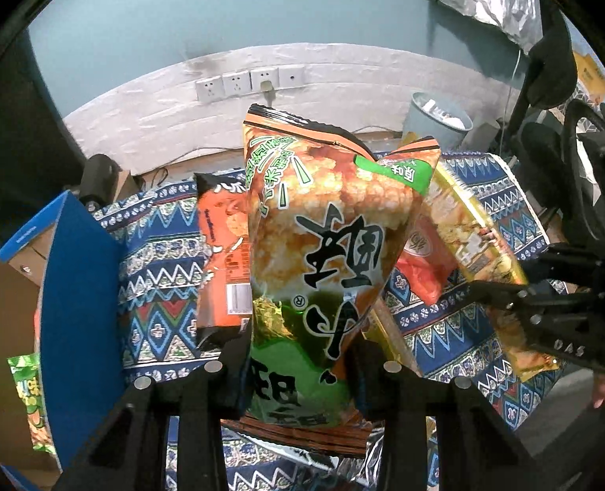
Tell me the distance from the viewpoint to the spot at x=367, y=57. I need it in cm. 59.5 centimetres
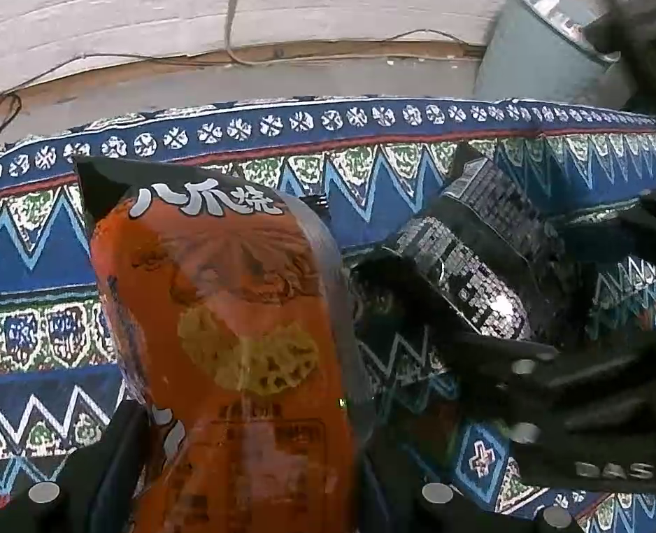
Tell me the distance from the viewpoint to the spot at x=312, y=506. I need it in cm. 8.1 centimetres
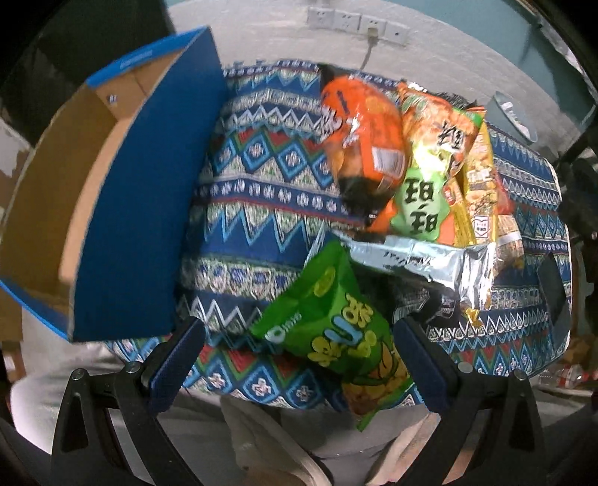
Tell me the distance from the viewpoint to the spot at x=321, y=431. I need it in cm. 23.5 centimetres
